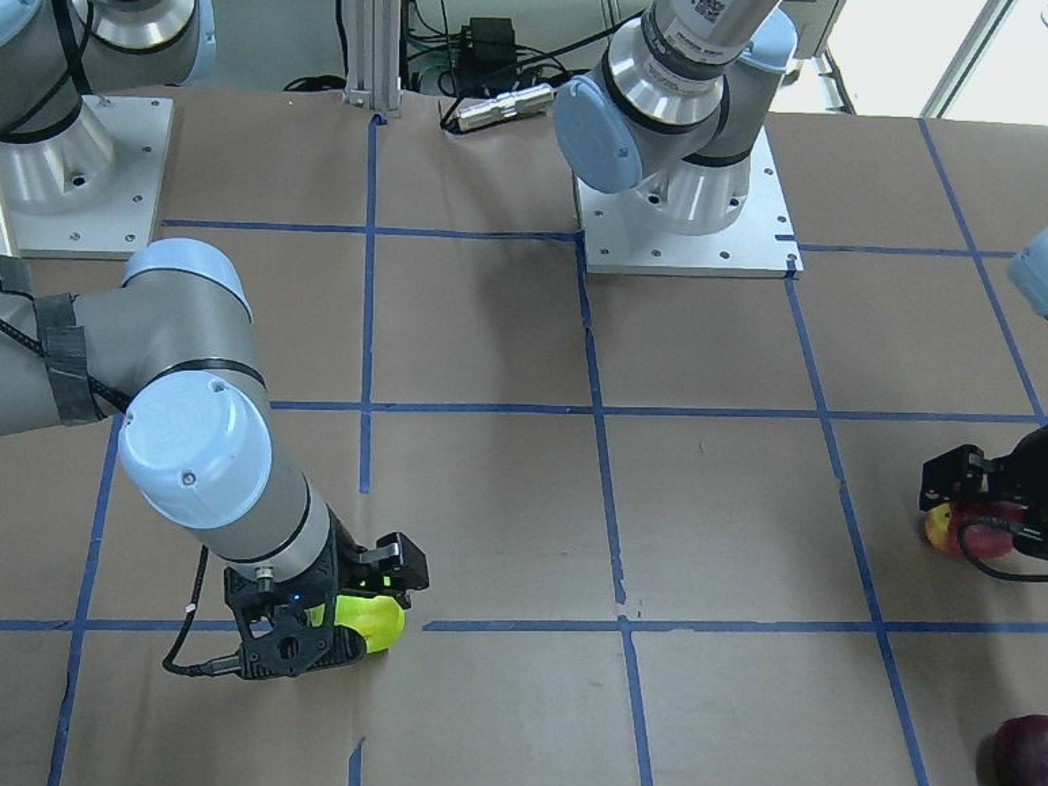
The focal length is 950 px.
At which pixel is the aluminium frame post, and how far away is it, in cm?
(371, 16), 108.8 cm
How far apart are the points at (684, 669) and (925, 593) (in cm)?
25.5
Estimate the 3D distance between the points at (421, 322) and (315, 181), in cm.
24.7
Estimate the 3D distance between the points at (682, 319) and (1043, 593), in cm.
44.5
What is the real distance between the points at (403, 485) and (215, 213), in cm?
41.9
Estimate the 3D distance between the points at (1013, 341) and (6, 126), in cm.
110.6
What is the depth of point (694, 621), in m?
0.871
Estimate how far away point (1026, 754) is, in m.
0.763
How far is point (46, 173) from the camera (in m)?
1.035
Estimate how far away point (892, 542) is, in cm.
91.6
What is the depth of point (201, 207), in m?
1.098
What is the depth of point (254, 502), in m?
0.530
